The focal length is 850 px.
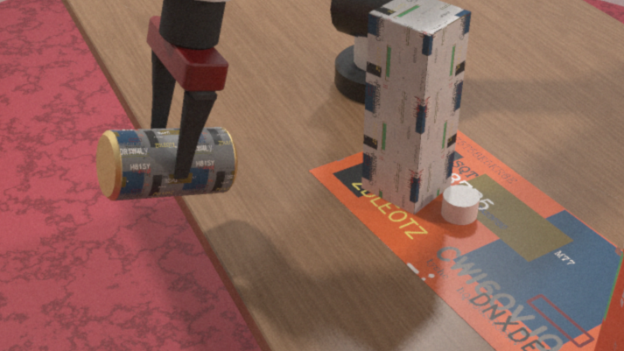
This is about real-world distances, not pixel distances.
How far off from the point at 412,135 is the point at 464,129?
20.8 cm

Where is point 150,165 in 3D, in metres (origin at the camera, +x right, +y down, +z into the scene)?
(-0.148, -0.009, 0.786)

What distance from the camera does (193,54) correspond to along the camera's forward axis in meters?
0.740

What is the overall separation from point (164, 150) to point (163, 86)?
67 millimetres

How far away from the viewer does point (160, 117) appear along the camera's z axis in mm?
838

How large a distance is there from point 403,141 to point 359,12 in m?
0.241

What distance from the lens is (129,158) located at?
776 millimetres

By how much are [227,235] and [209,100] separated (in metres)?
0.186

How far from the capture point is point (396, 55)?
2.700 ft

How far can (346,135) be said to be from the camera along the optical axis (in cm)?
103.5

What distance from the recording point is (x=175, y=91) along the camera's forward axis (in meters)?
1.120

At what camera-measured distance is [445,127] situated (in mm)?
880

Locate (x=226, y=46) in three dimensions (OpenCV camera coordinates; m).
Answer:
(-0.122, -0.183, 1.222)

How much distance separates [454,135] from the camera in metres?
0.905

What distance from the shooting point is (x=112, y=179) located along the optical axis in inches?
30.81

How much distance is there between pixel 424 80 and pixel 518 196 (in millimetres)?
205

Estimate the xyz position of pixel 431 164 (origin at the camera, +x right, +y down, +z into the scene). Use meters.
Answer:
(0.125, -0.012, 0.889)
